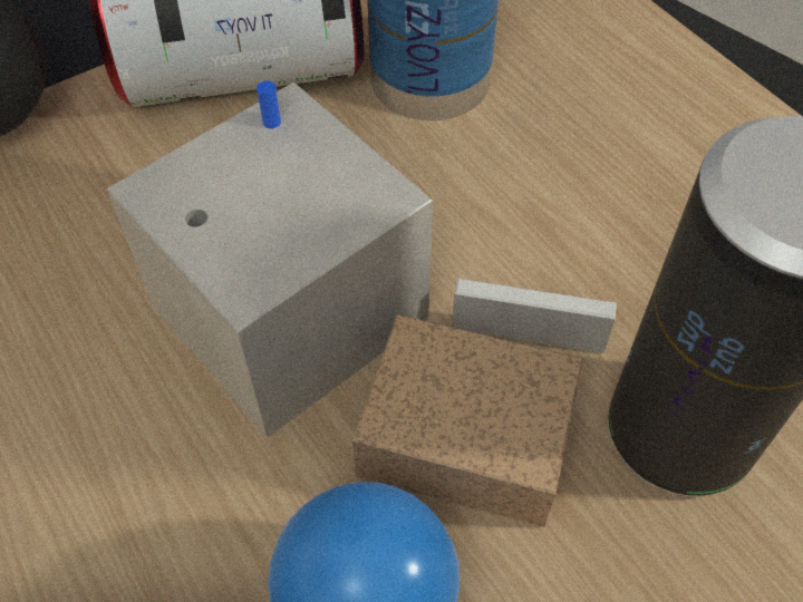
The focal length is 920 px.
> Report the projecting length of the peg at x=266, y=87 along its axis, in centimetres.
1.6
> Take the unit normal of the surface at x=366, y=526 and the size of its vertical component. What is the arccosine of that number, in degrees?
10
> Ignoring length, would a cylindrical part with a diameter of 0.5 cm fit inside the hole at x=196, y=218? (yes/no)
Yes
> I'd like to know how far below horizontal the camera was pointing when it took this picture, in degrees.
55
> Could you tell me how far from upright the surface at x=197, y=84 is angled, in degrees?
18
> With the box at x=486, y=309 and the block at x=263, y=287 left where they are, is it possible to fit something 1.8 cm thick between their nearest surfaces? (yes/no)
No
